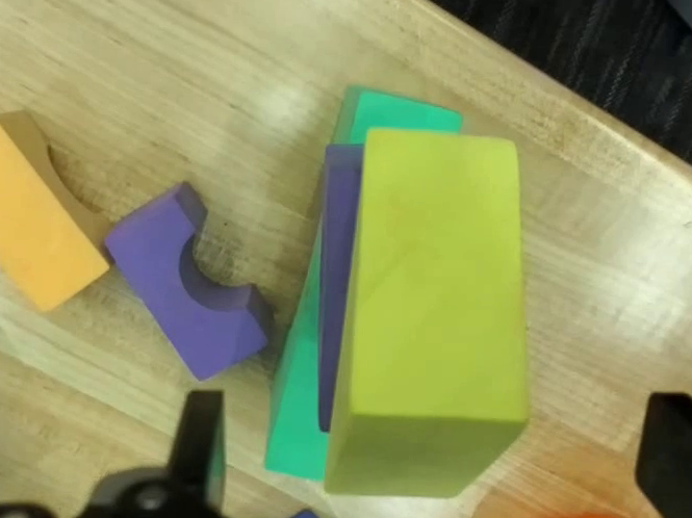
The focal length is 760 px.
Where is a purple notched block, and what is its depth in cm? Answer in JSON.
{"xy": [178, 284], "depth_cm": 32.1}
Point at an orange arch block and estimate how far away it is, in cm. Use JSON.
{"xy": [18, 209], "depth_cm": 31.3}
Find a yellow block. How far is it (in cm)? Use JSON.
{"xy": [437, 284], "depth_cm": 16.7}
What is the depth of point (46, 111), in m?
0.34
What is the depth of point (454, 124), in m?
0.26
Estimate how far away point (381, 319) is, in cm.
16.3
